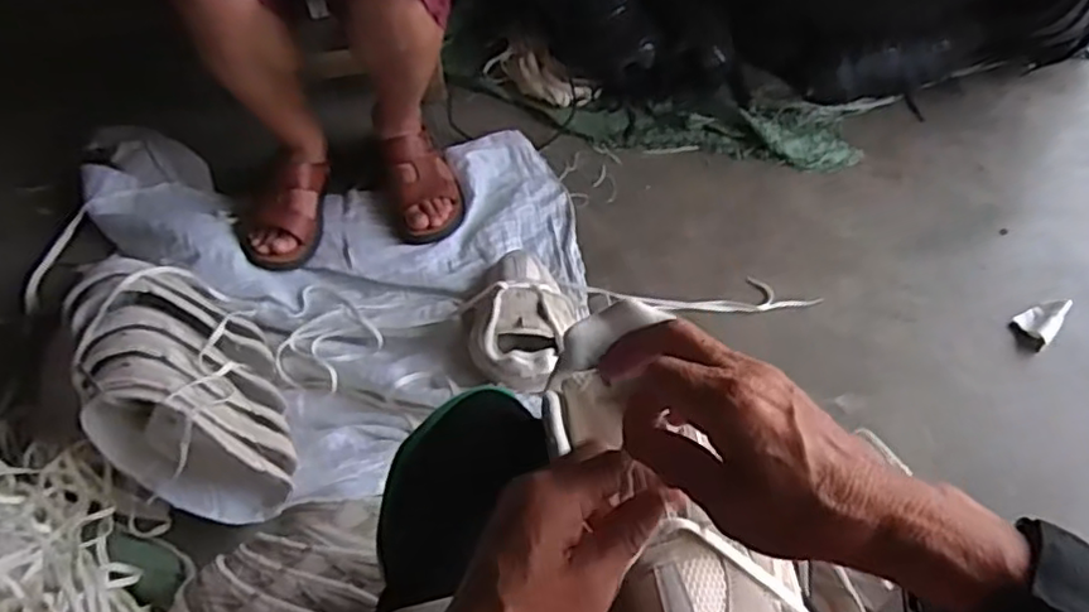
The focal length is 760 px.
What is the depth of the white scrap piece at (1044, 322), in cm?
131.6
